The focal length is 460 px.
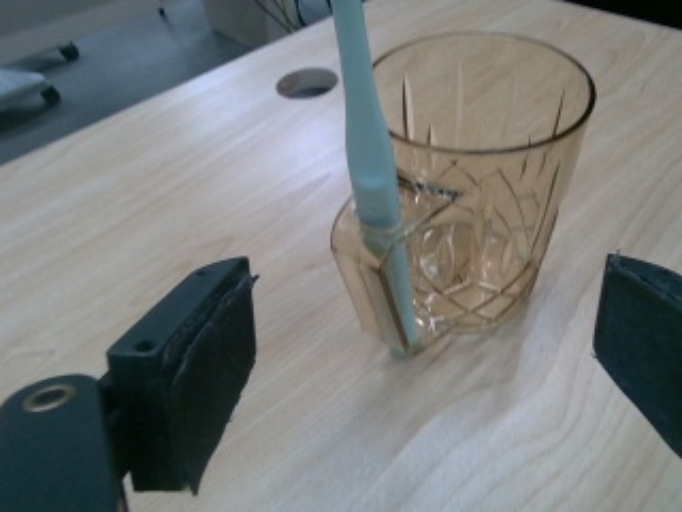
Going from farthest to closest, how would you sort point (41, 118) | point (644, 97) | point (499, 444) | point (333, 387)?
1. point (41, 118)
2. point (644, 97)
3. point (333, 387)
4. point (499, 444)

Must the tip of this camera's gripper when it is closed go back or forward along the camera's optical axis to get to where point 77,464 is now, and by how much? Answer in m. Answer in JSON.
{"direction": "back", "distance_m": 0.059}

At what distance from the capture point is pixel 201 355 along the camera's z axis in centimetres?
7.5

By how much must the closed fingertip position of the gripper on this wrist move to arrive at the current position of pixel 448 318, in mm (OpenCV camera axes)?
(28, 19, 83)

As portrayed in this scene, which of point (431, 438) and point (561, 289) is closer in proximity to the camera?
point (431, 438)

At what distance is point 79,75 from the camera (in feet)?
6.127

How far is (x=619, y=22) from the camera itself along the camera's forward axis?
0.377 meters

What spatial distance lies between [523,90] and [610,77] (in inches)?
7.90

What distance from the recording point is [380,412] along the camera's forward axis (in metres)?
0.185

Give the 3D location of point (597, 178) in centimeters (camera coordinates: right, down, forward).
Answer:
(14.7, -4.5, 25.4)

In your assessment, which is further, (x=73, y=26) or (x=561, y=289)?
(x=73, y=26)

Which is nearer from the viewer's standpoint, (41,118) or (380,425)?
(380,425)

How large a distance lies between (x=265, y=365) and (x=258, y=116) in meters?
0.210

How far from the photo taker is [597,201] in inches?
9.51

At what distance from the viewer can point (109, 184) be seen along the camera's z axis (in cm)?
31.5

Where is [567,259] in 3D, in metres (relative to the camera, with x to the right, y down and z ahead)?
(0.112, 0.002, 0.220)

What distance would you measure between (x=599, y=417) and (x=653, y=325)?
116 mm

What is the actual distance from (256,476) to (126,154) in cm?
25.3

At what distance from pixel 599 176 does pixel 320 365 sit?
19.0 cm

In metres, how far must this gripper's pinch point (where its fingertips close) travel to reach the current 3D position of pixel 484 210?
0.048

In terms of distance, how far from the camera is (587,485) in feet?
0.509

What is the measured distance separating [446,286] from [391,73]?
0.280 ft

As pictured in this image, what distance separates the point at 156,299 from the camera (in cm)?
24.3

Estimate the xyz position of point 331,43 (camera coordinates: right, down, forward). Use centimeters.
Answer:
(-0.8, -19.0, 41.6)

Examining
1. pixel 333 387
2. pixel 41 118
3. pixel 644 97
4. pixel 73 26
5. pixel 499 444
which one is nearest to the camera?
pixel 499 444

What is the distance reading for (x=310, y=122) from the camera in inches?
13.17

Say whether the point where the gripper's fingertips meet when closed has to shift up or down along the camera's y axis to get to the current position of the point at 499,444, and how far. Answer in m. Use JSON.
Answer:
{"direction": "down", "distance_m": 0.063}
